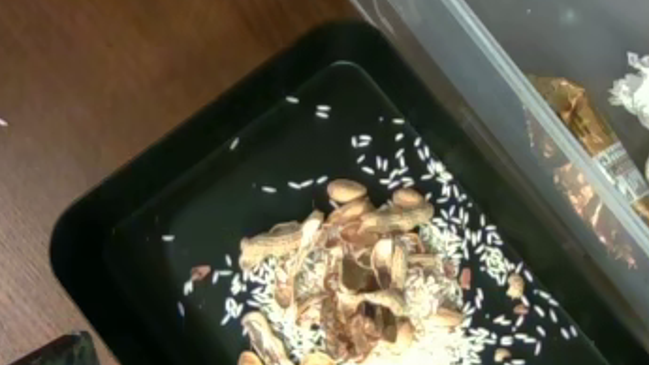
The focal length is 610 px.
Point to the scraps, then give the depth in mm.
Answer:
(354, 300), 309 mm

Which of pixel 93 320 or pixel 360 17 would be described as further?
pixel 360 17

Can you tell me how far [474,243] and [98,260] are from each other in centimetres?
19.2

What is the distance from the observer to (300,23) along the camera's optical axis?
0.341 meters

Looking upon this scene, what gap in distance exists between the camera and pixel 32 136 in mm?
339

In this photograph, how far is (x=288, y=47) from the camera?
307mm

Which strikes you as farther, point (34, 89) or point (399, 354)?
point (34, 89)

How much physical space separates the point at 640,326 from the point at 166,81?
28.4cm

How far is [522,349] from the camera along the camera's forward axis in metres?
0.312

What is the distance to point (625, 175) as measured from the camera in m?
0.298

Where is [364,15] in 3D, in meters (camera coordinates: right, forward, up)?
(0.023, 0.337, 0.093)

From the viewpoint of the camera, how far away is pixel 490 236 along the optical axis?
12.56 inches

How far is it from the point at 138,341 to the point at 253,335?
0.055 meters

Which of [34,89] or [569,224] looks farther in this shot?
[34,89]

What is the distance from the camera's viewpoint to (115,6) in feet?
1.138

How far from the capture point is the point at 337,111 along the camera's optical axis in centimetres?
33.3

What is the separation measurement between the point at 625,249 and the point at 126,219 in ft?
0.797

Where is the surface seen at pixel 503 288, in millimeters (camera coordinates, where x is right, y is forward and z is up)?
(94, 316, -56)
